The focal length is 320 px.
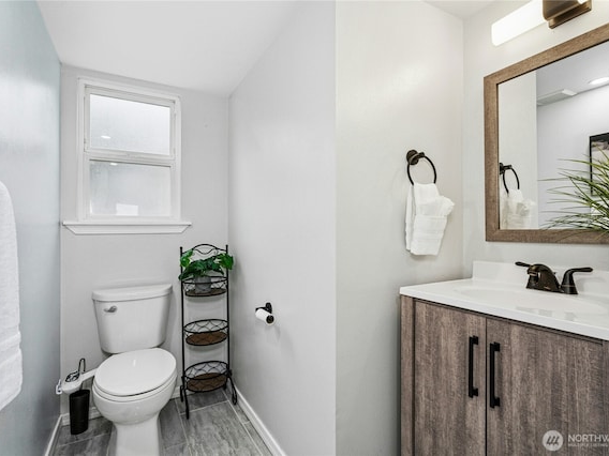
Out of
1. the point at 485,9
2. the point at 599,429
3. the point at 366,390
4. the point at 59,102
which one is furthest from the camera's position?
the point at 59,102

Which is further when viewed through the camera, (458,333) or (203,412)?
(203,412)

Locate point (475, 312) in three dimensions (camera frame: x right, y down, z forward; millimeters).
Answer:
(606, 298, 1139)

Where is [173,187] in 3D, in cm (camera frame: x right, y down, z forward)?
(-103, -32, 247)

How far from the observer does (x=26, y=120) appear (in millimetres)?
1356

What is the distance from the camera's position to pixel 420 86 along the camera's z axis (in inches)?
61.2

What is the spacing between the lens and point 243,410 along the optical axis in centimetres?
218

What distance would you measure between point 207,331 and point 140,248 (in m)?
0.82

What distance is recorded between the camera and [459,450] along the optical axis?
3.88ft

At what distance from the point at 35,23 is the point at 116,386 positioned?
1.82 meters

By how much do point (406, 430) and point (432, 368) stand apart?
1.08 feet

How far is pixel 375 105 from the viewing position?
1397 mm

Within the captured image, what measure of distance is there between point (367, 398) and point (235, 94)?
223cm

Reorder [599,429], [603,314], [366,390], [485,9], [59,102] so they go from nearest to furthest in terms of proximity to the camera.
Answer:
1. [599,429]
2. [603,314]
3. [366,390]
4. [485,9]
5. [59,102]

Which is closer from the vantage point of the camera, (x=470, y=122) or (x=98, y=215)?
(x=470, y=122)

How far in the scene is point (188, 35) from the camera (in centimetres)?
179

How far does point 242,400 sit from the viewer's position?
2228 millimetres

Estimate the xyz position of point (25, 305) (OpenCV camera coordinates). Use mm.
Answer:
(-1178, 327, 1312)

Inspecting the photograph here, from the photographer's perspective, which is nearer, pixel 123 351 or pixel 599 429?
pixel 599 429

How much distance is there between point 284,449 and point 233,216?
1.55 meters

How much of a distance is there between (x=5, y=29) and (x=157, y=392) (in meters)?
1.68

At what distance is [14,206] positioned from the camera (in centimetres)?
119

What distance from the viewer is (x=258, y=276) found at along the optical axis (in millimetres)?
1998
